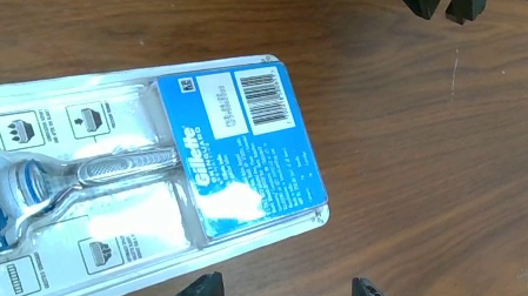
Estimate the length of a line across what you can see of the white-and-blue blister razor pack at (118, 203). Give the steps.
True size ~ 10.5 cm
Endpoints: (104, 73), (129, 292)
Size in the image = sqrt((129 - 104)**2 + (292 - 73)**2) = 220 px
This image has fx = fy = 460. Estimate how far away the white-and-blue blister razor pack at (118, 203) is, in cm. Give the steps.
Distance from the camera = focal length * true size / size in the image = 460 * 10.5 / 220 = 22.0 cm
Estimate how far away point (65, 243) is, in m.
0.202
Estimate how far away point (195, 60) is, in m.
0.246
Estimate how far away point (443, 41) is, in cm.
34.5
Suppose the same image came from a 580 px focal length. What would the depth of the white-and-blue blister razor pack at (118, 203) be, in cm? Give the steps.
Distance from the camera = focal length * true size / size in the image = 580 * 10.5 / 220 = 27.7 cm
